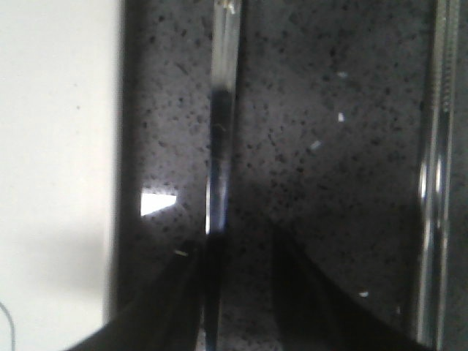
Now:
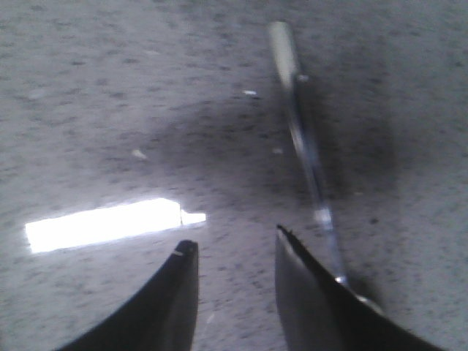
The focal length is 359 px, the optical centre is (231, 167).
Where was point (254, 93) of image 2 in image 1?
out of view
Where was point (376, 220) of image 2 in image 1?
out of view
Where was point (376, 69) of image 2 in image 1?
out of view
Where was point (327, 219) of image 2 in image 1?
out of view
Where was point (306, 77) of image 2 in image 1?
out of view
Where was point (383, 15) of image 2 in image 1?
out of view
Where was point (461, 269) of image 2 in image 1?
out of view
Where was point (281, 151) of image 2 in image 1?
out of view
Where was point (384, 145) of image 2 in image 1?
out of view
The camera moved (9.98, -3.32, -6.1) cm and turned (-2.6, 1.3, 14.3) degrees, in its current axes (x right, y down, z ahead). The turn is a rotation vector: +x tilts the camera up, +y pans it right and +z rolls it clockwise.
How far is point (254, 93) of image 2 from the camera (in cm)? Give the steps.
Same point in image 1: out of view, so can't triangulate
Estimated depth ≈ 17.9 cm
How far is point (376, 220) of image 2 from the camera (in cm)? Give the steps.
Same point in image 1: out of view, so can't triangulate
Estimated depth ≈ 19.1 cm
